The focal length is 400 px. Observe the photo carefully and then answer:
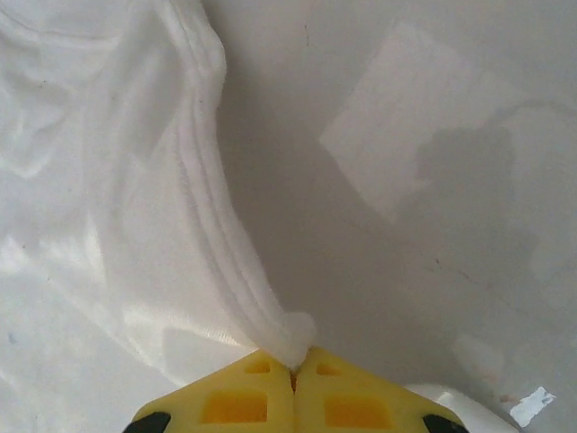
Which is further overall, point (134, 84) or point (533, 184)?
point (134, 84)

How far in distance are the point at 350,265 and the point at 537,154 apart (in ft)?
0.220

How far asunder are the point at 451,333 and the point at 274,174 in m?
0.082

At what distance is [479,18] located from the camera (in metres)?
0.119

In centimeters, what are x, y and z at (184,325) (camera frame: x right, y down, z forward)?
(-3.8, 3.9, 14.5)

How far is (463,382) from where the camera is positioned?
13.1cm

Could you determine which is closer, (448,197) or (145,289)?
(448,197)

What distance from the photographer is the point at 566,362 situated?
4.71 inches

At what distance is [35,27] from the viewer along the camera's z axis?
17.6 centimetres

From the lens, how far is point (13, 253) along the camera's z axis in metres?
0.202

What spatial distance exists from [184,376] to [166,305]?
0.092 ft

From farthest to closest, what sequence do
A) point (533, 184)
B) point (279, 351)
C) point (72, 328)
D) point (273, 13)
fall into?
point (72, 328), point (273, 13), point (533, 184), point (279, 351)

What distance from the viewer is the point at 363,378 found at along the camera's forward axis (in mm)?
76

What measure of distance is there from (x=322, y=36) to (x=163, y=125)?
2.57 inches

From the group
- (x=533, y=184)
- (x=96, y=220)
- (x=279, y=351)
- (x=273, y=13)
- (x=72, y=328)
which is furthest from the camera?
(x=72, y=328)

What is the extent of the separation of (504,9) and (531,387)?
115 mm

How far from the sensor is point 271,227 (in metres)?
0.151

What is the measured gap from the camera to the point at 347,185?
0.139 metres

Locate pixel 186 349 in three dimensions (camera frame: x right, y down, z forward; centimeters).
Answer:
(-3.7, 4.9, 14.7)

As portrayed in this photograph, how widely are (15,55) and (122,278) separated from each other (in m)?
0.114

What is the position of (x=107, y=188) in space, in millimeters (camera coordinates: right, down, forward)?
(-73, -11, 163)

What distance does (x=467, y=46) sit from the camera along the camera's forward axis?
0.121m

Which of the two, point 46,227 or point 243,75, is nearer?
point 243,75
